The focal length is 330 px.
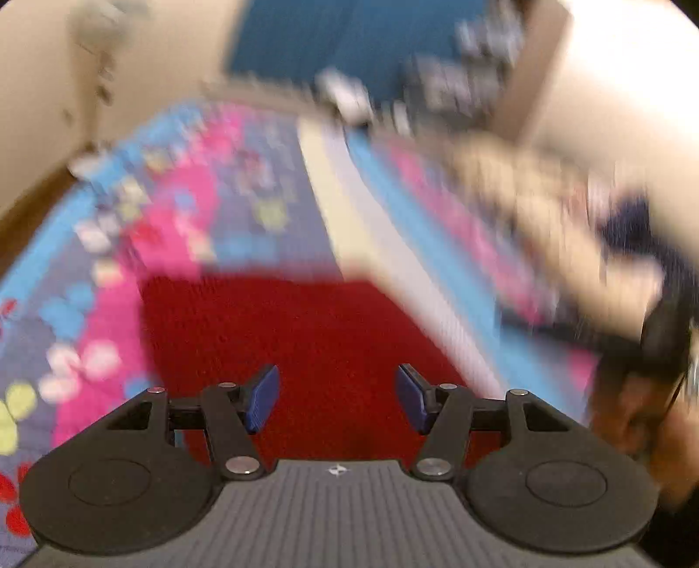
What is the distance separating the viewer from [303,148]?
967mm

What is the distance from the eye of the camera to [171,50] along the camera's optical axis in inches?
48.85

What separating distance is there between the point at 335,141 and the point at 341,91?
867 millimetres

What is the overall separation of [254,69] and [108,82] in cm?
116.8

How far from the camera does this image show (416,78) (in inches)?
78.28

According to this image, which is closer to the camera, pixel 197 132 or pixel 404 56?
pixel 197 132

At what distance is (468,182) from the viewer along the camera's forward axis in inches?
50.16

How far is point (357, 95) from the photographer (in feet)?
5.832

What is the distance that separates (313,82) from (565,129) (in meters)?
1.881

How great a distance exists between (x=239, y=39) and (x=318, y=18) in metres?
0.603

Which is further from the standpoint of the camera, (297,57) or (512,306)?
(297,57)

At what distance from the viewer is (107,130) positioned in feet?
4.569

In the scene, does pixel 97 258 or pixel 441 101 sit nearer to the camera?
pixel 97 258

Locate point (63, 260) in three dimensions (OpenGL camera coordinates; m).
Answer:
(-0.349, 0.039, -0.296)

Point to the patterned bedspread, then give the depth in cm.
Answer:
[183,227], 43.5 cm

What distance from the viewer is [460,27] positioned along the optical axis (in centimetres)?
192.9

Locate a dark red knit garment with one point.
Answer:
(315,331)

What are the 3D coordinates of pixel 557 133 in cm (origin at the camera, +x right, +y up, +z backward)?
(142.1, 103.8, -159.5)

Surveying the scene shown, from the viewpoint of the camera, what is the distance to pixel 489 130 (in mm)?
2008
